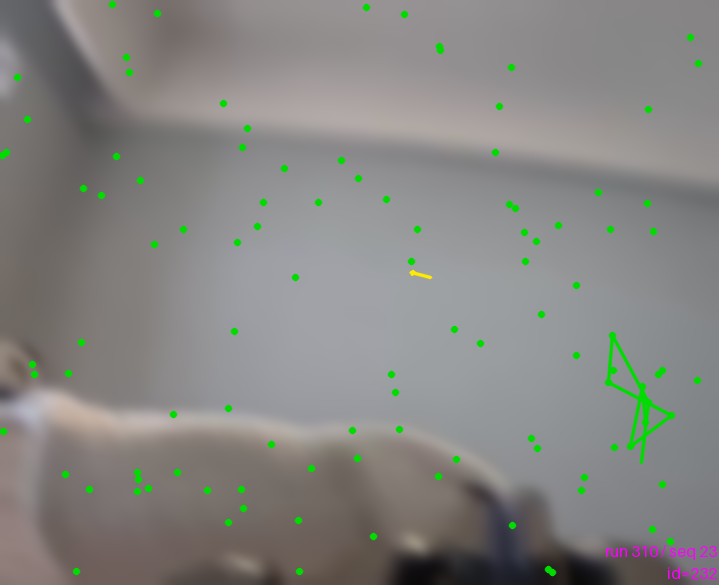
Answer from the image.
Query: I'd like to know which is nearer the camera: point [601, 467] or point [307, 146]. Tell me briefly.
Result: The nearer one is point [601, 467].
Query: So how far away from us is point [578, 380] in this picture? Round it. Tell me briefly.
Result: Maybe 231 cm.
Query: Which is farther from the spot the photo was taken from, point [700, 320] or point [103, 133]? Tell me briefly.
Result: The more distant is point [103, 133].
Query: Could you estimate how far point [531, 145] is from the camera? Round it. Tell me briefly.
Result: Around 258 cm.
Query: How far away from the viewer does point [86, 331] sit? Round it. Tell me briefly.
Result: Point [86, 331] sits about 263 cm away.
